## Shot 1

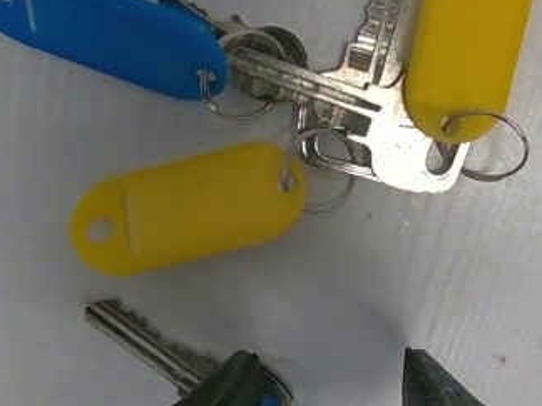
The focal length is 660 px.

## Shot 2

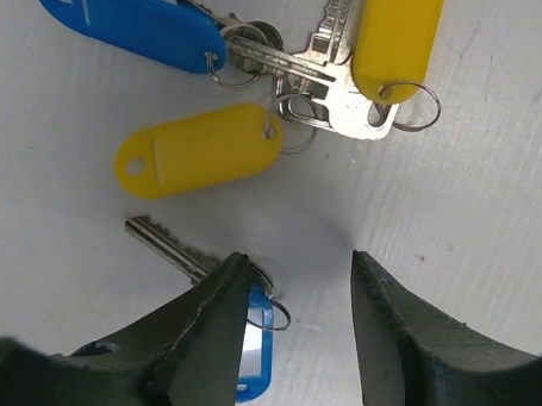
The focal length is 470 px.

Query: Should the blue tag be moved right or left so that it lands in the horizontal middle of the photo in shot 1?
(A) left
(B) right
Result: (B)
